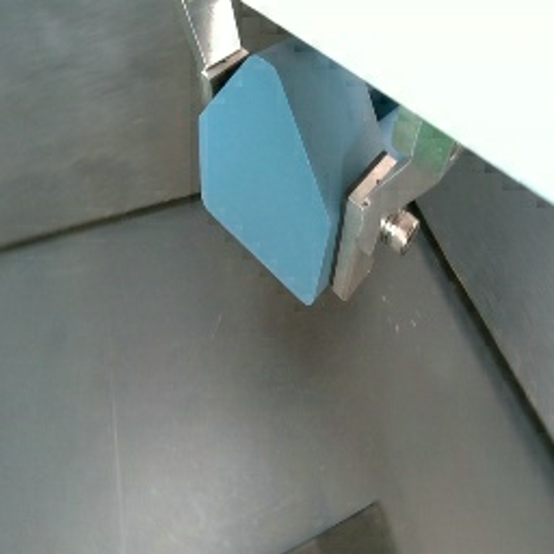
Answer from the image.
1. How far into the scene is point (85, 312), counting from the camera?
Maybe 0.242 metres.
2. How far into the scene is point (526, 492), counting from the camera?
Maybe 0.197 metres.
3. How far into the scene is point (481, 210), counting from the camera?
Maybe 0.245 metres.
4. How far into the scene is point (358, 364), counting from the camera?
Maybe 0.229 metres.
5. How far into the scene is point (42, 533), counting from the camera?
Maybe 0.184 metres.
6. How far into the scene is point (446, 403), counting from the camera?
Maybe 0.219 metres.
